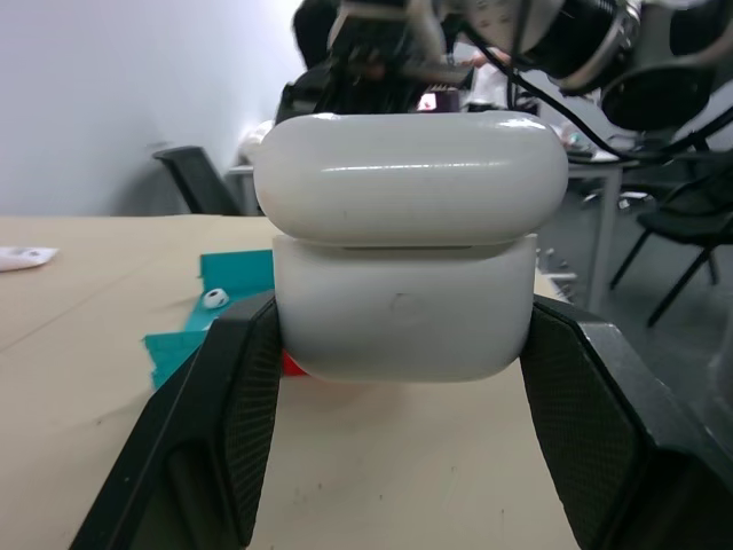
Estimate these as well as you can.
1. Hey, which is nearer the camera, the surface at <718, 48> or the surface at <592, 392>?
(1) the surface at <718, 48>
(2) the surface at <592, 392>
(2)
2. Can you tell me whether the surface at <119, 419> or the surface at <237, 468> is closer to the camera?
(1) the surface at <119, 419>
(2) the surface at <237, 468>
(2)
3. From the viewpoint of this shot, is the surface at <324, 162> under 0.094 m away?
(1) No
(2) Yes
(2)
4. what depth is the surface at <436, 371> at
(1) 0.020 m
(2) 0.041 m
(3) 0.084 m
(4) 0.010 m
(3)
